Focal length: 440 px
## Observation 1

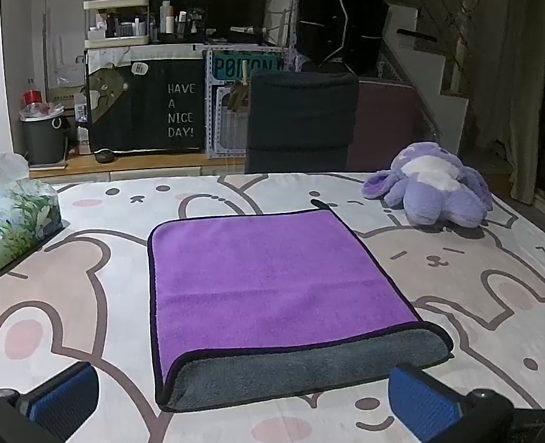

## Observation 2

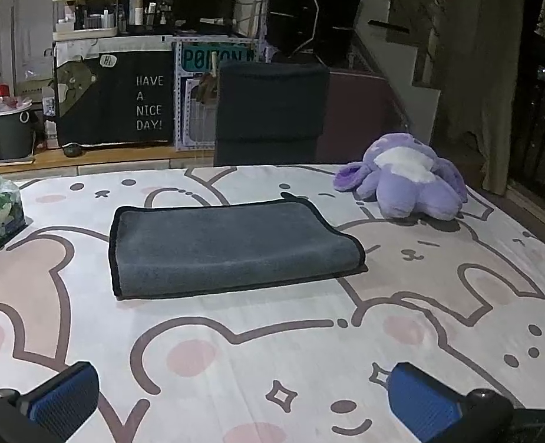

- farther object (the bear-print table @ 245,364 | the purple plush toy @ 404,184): purple plush toy
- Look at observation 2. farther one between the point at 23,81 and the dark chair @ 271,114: point at 23,81
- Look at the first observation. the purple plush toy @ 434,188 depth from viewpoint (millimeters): 690
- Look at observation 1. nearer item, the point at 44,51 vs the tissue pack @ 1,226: tissue pack @ 1,226
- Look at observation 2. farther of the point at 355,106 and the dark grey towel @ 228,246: point at 355,106
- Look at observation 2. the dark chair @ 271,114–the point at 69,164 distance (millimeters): 1242
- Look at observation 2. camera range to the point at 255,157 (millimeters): 1480
